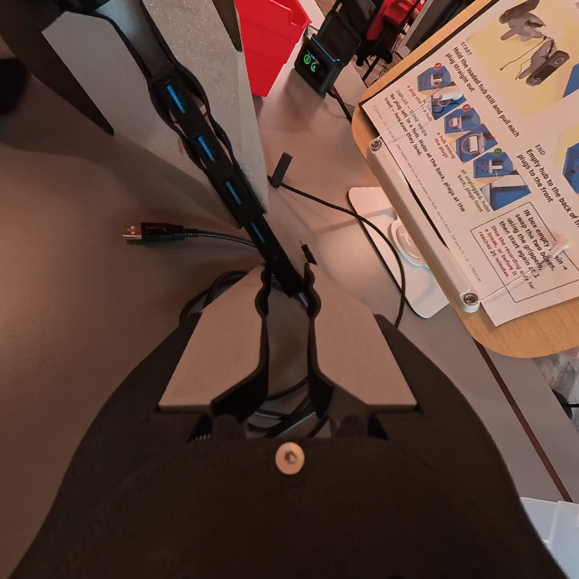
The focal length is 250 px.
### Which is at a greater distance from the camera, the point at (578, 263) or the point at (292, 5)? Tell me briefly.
The point at (292, 5) is further away.

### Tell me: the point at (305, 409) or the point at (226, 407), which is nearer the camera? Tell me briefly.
The point at (226, 407), I think.

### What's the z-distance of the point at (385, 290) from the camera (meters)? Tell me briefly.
Maybe 0.331 m.

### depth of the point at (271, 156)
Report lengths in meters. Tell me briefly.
The point at (271, 156) sits about 0.325 m away.

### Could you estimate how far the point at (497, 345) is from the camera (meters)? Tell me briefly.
Roughly 0.249 m.

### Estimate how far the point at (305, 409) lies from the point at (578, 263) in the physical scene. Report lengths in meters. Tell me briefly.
Best guess: 0.274 m.

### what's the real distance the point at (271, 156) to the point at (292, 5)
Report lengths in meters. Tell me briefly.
~0.177 m

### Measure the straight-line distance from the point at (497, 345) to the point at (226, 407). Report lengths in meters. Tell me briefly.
Close to 0.293 m.

